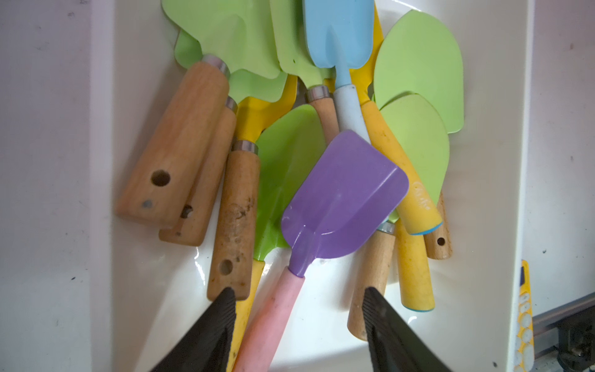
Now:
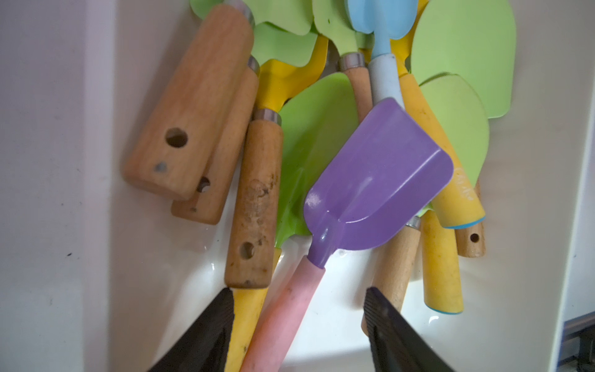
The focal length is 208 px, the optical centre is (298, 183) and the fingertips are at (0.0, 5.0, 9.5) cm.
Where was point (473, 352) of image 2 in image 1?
[448, 346]
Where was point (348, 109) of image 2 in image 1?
[317, 135]
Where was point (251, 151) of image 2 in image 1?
[230, 179]
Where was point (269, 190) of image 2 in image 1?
[246, 212]
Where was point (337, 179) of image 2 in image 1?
[311, 197]
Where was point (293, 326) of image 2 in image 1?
[278, 332]
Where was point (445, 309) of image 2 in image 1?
[418, 307]
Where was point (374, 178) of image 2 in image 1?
[343, 195]
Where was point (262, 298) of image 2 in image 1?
[248, 307]
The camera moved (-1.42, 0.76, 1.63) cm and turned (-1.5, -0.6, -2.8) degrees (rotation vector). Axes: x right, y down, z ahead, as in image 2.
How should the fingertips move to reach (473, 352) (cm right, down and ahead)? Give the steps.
Same point in image 1: (448, 346)
Lens distortion: small
Without the rotation = (448, 346) rotated by (1.5, 0.6, 2.8) degrees = (440, 346)
Disparity in x = 440 - 473 = -33 px
Pixels from centre = 440 - 298 = 142 px
Depth = (focal length * move right - pixels from centre * move ahead) / disparity = (208 * (-1.42) - 142 * 1.63) / (-33) = (-295.36 - 231.46) / (-33) = -526.82 / (-33) = 16.0 cm
Right of the camera ≈ 13.5 cm
Down from the camera ≈ 12.3 cm
From the fingertips = (right, down, depth) - fingertips = (13.5, 12.3, 16.0) - (0.0, 5.0, 9.5) = (13.5, 7.3, 6.5) cm
Between the fingers? no
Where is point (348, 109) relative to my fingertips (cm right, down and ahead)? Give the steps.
Same point in image 1: (317, 135)
Lens distortion: small
Without the rotation = (317, 135) rotated by (1.5, 0.6, 2.8) degrees = (322, 130)
Disparity in x = 322 - 348 = -26 px
Pixels from centre = 322 - 298 = 24 px
Depth = (focal length * move right - pixels from centre * move ahead) / disparity = (208 * (-1.42) - 24 * 1.63) / (-26) = (-295.36 - 39.12) / (-26) = -334.48 / (-26) = 12.9 cm
Right of the camera ≈ 3.1 cm
Down from the camera ≈ -4.3 cm
From the fingertips = (right, down, depth) - fingertips = (3.1, -4.3, 12.9) - (0.0, 5.0, 9.5) = (3.1, -9.3, 3.4) cm
Between the fingers? no
